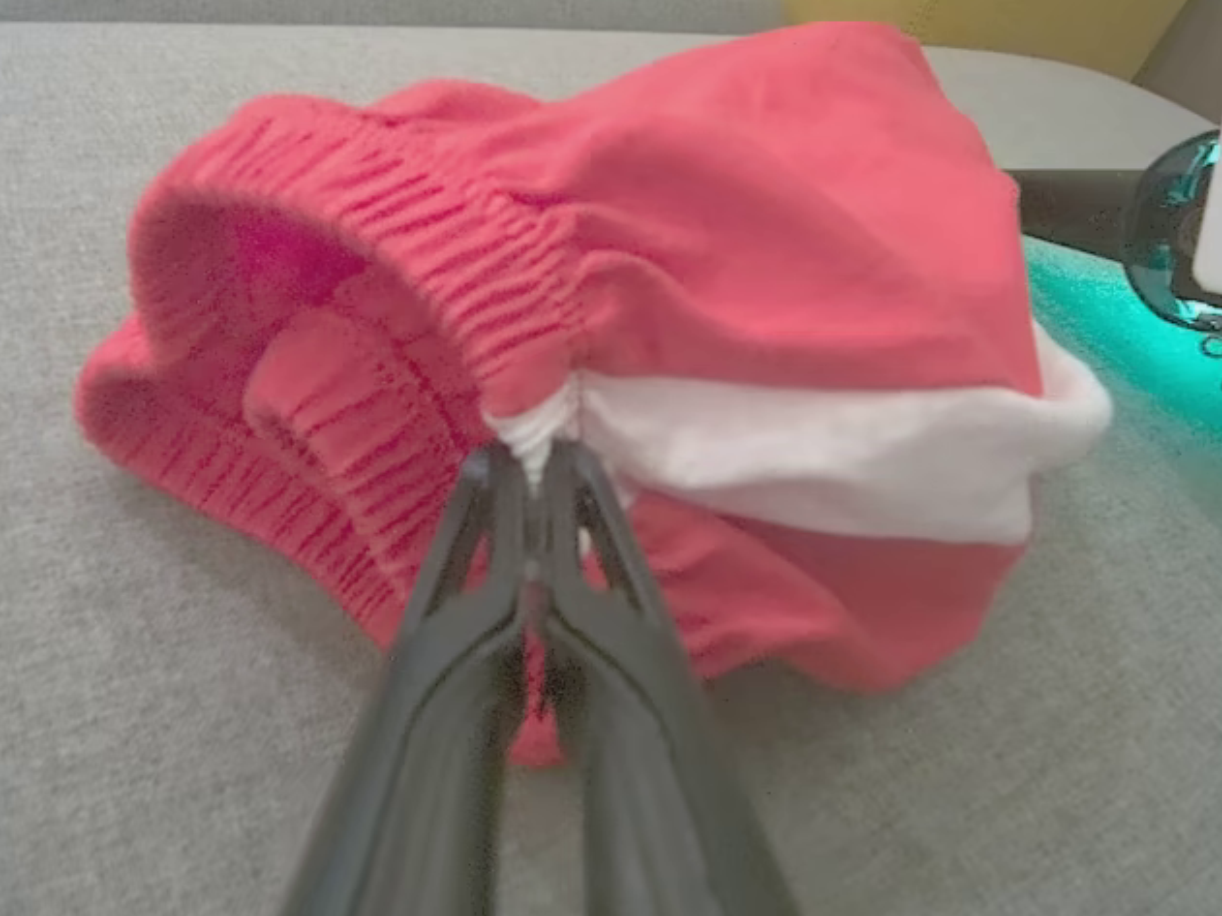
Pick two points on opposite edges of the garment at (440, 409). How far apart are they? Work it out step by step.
Actual span: about 14.6 cm
Edges: (106, 453), (1040, 331)
Span in pixels = sqrt((1040 - 106)^2 + (453 - 331)^2) = 942 px
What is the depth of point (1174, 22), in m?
0.756
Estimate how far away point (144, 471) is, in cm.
15.7
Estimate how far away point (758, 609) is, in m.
0.124
